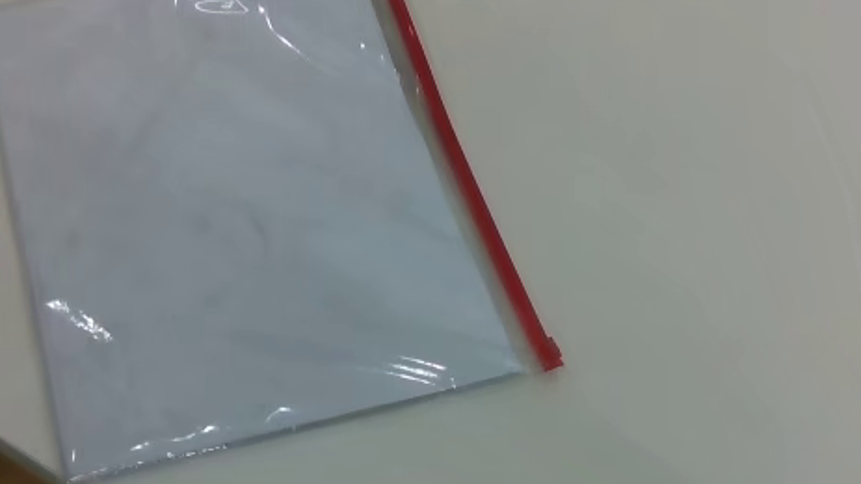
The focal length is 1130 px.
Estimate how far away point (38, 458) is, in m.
0.51
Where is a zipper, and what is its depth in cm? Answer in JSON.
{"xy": [462, 188], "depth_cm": 60.7}
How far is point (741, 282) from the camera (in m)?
0.59
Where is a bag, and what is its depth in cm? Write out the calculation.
Position in the image: (240, 218)
Endpoints: (18, 247), (445, 160)
Apparent size = sqrt((445 - 18)**2 + (247 - 160)**2) = 436 px
Physical size ~ 22.5 cm
Distance = focal length * physical size / apparent size = 1130 * 22.5 / 436 = 58.3 cm
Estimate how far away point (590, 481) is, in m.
0.53
